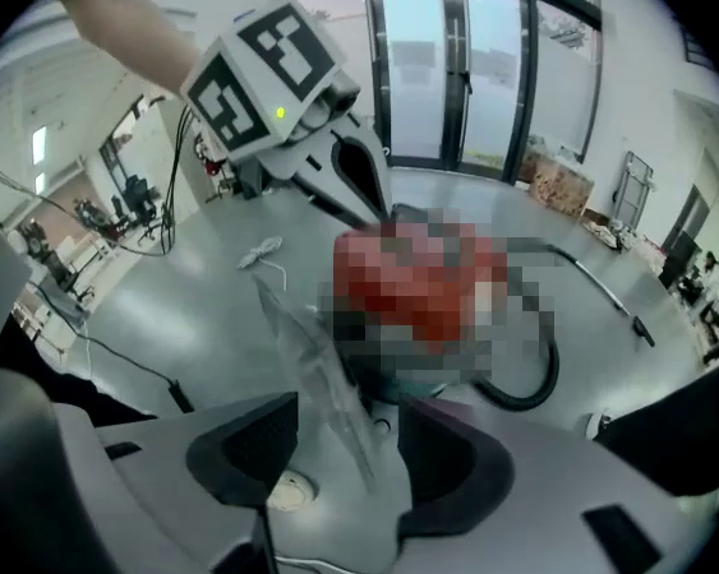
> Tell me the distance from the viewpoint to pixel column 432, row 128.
I'd say 1.87 m.
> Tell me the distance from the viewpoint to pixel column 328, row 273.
I'd say 0.90 m.
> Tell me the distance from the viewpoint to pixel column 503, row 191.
I'd say 1.78 m.
